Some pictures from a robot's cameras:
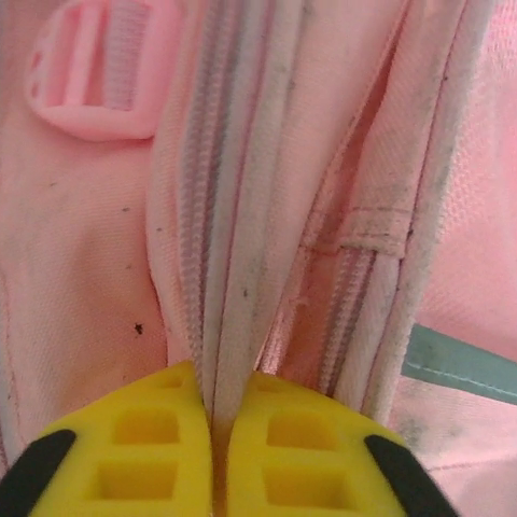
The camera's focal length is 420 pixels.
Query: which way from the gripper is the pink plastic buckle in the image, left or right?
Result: left
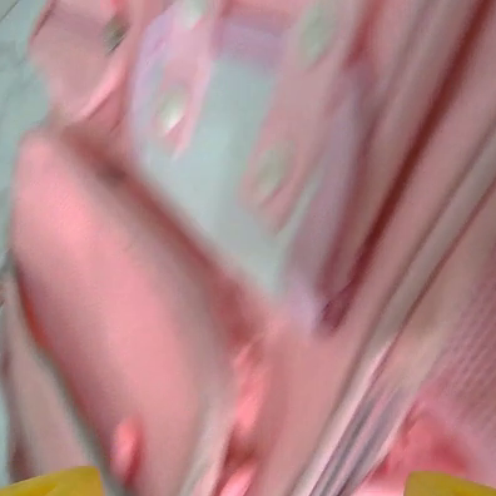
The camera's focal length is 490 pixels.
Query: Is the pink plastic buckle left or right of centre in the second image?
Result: right
